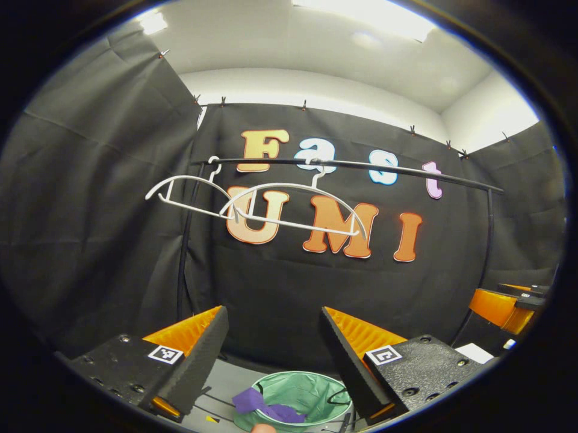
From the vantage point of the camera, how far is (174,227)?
0.901 meters

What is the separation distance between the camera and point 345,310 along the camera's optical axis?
0.812m

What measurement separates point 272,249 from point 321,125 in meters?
0.877

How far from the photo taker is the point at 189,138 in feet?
3.294

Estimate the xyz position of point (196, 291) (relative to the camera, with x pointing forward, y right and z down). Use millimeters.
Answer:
(928, -521, 490)

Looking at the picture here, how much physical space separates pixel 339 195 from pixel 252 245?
0.517m

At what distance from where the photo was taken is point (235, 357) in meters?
0.776

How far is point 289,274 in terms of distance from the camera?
868 mm

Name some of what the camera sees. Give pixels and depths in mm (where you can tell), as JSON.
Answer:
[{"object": "green laundry hamper", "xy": [307, 390]}, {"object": "purple garment", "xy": [262, 406]}, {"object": "black rail", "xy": [350, 165], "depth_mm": 416}]

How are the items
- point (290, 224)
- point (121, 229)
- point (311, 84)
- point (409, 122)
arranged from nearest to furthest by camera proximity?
point (290, 224)
point (121, 229)
point (409, 122)
point (311, 84)

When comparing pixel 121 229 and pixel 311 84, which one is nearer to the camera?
pixel 121 229

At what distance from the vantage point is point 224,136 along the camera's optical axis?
106.9 centimetres

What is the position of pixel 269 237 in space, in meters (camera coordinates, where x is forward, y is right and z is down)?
(0.911, -0.093, 0.113)

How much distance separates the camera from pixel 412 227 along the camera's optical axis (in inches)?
34.52

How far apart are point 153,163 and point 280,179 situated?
0.639m

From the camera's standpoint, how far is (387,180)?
36.73 inches

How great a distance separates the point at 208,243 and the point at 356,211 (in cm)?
80.8

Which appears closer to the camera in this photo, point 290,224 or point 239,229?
point 290,224
